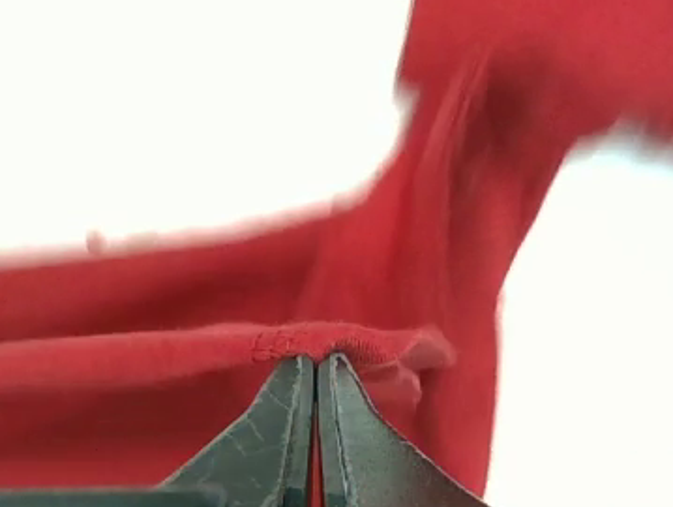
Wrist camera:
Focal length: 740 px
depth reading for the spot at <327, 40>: 0.374 m
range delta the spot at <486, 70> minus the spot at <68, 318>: 0.063 m
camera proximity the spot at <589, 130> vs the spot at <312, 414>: the spot at <312, 414>
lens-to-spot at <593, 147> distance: 0.376 m
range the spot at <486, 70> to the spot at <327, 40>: 0.086 m
